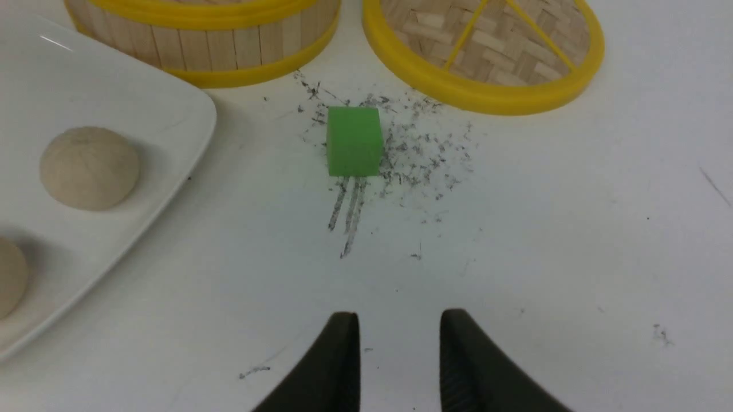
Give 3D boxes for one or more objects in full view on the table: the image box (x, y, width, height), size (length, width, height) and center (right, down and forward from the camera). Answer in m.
- green block: [326, 107, 57, 70], [0.036, 0.034, 0.035], [-0.009, -0.042, 0.360] m

